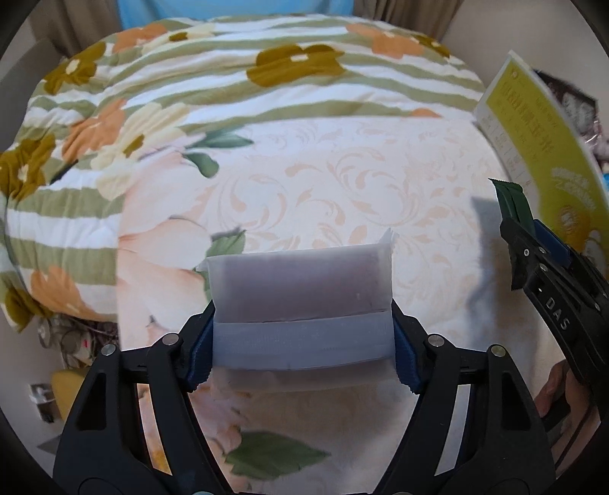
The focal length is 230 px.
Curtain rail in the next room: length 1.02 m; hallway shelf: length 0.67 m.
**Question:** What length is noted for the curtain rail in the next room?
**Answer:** The curtain rail in the next room is noted as 1.02 m long.

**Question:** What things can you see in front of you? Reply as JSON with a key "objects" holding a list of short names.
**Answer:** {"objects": ["white packet", "floral-patterned surface", "striped floral quilt", "yellow-green box", "black gripper"]}

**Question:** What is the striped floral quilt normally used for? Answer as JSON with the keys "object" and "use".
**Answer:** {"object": "striped floral quilt", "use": "covering a person in bed to keep them warm"}

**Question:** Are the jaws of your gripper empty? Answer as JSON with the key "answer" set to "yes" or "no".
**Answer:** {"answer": "no"}

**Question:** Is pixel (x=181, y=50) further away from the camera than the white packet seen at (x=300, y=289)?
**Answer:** Yes

